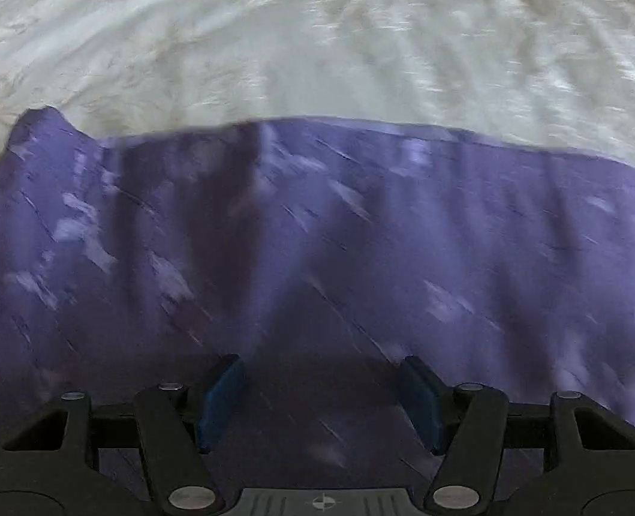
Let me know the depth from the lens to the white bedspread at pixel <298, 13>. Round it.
0.29 metres

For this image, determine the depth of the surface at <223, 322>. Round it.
0.14 metres

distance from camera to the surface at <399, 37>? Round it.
0.29 metres

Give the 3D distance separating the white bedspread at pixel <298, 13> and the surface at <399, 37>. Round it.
0.08 metres

